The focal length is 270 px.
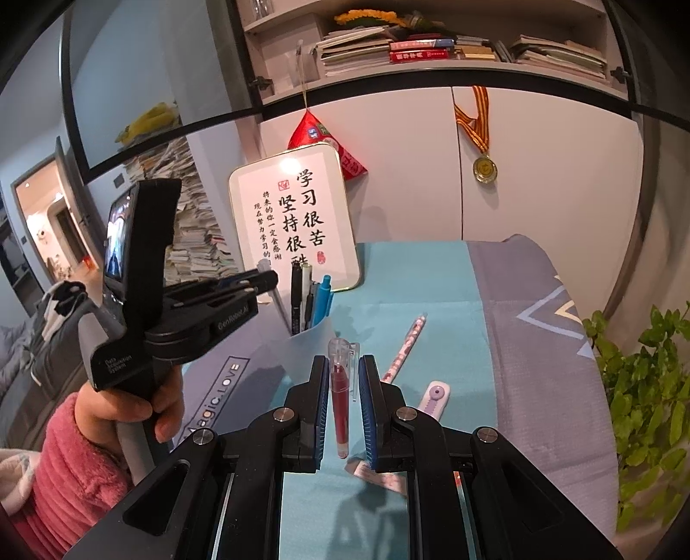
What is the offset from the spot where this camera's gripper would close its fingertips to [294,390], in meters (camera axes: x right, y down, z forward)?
(-0.019, 0.000, -0.034)

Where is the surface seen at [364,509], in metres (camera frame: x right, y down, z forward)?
(0.019, 0.188, 0.175)

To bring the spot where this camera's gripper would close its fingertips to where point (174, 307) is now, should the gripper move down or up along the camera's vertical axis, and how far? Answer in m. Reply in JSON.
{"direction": "up", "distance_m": 0.028}

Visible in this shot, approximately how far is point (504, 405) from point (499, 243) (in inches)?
13.35

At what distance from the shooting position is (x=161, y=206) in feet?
0.35

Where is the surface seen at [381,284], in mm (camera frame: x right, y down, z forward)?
(62, -15, 420)

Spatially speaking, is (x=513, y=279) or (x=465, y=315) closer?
(x=465, y=315)

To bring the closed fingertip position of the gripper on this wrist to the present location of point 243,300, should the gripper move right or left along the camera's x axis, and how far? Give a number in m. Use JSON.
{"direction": "left", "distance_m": 0.061}

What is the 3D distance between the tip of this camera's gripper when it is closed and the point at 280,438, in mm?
62

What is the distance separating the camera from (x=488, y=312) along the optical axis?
0.32m

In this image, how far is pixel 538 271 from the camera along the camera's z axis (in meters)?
0.36

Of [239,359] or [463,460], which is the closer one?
[463,460]

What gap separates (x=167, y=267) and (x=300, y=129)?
1.32 meters

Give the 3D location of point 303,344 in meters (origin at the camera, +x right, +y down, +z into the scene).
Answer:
(-0.036, 0.047, 0.242)

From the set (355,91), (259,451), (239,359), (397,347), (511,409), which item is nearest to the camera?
(259,451)

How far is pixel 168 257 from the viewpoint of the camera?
4.320 feet

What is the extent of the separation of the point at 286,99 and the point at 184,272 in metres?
1.14

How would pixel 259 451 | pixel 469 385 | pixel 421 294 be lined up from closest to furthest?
pixel 259 451 < pixel 469 385 < pixel 421 294

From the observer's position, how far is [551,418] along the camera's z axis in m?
0.19

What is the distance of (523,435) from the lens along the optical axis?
7.39 inches

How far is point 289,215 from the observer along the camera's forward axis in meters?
0.40

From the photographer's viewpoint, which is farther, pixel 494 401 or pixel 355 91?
pixel 355 91

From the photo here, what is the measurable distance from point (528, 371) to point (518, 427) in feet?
0.23

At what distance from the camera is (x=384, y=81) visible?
0.46 m

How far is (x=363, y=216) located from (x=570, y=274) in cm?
62.7

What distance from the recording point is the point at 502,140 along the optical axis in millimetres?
437

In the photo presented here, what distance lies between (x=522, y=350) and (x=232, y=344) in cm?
40.4
